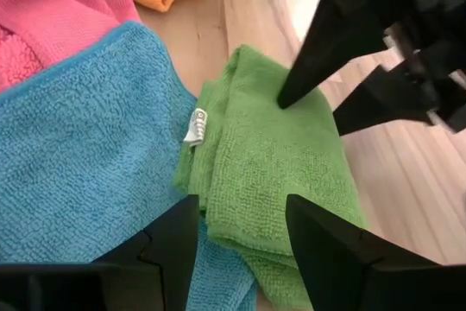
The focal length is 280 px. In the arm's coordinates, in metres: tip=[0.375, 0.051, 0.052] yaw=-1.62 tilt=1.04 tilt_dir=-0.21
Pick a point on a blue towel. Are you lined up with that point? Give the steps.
Blue towel: at (59, 155)
Spot straight below the gripper: (228, 230)
Offset right in the image ≈ -0.082 m
Offset up in the image ≈ 0.031 m
Image right, in the arm's axes = (cos(yaw), sin(yaw)) = (cos(-1.62), sin(-1.62)) = (-0.049, -0.999)
Image up, in the arm's axes = (-sin(yaw), cos(yaw)) = (0.999, -0.049)
Move = offset right × image right + offset up × image up = -0.082 × (-0.049, -0.999) + 0.031 × (0.999, -0.049) = (0.035, 0.080) m
Goal = tip + move = (0.375, 0.051) + (0.035, 0.080) = (0.410, 0.131) m
Length of the move = √(0.035² + 0.080²) = 0.087 m
Lined up (within 0.02 m)? 0.087 ≥ 0.02, so no
